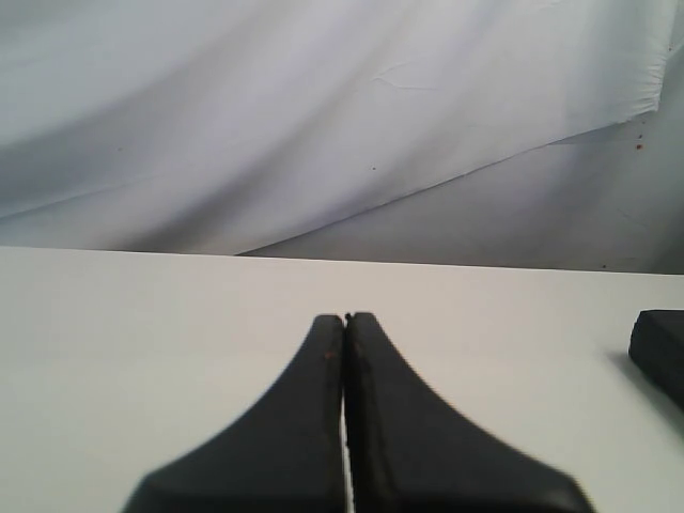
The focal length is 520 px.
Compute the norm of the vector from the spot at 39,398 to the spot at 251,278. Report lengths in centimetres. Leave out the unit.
27.4
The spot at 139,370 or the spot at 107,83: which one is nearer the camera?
spot at 139,370
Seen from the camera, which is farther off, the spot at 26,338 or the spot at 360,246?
spot at 360,246
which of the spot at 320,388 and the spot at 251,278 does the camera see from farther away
spot at 251,278
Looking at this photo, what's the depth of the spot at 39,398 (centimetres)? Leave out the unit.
43.0
